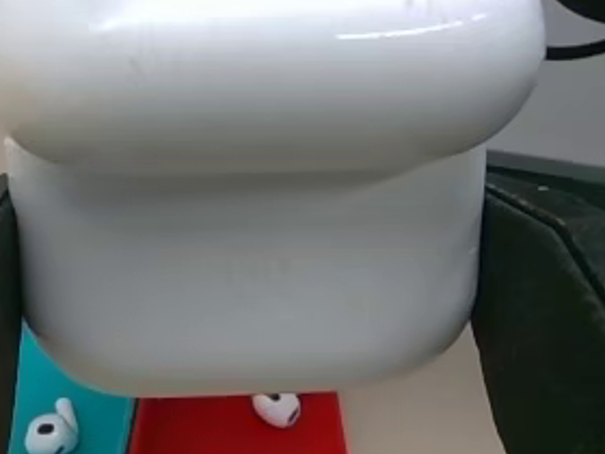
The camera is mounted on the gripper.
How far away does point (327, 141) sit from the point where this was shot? 7.5 cm.
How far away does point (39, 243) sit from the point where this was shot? 8.5 cm.
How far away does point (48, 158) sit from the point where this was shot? 7.7 cm.
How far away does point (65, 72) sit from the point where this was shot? 6.9 cm.
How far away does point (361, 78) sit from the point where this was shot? 7.3 cm.
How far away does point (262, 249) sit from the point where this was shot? 8.6 cm.
